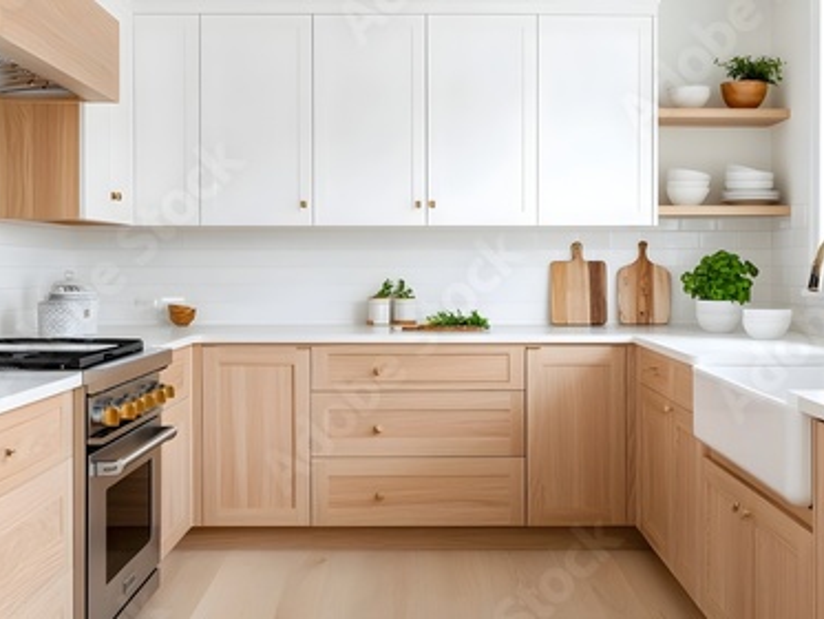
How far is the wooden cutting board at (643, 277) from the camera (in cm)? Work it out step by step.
Edge pixels: (642, 240), (642, 325)
Real size: about 38.6 cm
Size in pixels = 325 - 240 = 85 px
Focal length: about 920 px
Depth = focal length * real size / size in pixels = 920 * 38.6 / 85 = 417.8 cm
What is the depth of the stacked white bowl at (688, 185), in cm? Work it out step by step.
Edge pixels: (665, 187), (710, 187)
Real size: about 19.1 cm
Size in pixels = 710 - 665 = 45 px
Depth = focal length * real size / size in pixels = 920 * 19.1 / 45 = 390.5 cm
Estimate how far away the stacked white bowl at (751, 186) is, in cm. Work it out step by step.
Edge pixels: (722, 193), (779, 193)
Real size: about 24.1 cm
Size in pixels = 779 - 722 = 57 px
Depth = focal length * real size / size in pixels = 920 * 24.1 / 57 = 389.0 cm
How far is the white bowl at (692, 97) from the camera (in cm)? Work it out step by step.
Edge pixels: (669, 95), (710, 95)
Real size: about 17.4 cm
Size in pixels = 710 - 669 = 41 px
Depth = focal length * real size / size in pixels = 920 * 17.4 / 41 = 390.4 cm
